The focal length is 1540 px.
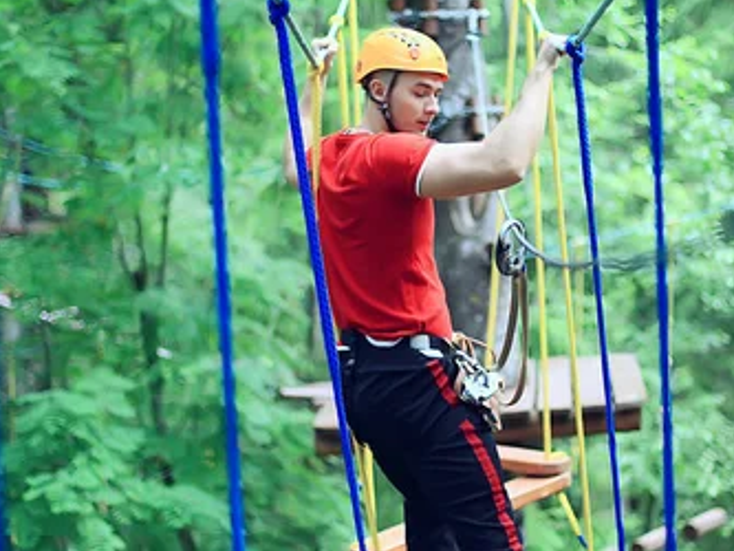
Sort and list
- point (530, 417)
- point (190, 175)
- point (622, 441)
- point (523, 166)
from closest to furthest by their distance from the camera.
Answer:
1. point (523, 166)
2. point (530, 417)
3. point (190, 175)
4. point (622, 441)

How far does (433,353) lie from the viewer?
9.75ft

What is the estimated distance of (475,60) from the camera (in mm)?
5243

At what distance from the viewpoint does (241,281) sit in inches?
275

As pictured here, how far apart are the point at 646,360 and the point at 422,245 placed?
8.03 meters

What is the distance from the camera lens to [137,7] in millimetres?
6455

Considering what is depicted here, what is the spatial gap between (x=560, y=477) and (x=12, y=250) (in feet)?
12.4

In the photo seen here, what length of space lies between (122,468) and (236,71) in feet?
6.10

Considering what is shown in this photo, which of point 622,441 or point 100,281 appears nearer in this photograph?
point 100,281

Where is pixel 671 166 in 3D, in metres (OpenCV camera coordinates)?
(1.90, -0.68, 9.56)

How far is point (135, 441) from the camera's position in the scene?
644 cm

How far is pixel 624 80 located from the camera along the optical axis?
10528mm

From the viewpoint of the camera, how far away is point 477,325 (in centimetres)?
552

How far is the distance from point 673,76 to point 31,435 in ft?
13.9

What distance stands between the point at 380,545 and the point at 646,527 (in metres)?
8.47

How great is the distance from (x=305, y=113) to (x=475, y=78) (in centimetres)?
195

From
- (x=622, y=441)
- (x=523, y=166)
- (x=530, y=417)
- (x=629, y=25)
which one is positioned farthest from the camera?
(x=622, y=441)

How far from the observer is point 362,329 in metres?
3.02

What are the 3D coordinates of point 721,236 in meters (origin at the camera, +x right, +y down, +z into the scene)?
(1.89, -0.21, 8.11)

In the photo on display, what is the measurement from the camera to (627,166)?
965 cm

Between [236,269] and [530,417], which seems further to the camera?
[236,269]

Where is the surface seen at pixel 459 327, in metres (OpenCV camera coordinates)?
(0.33, 0.19, 5.49)

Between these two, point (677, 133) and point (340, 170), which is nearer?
point (340, 170)
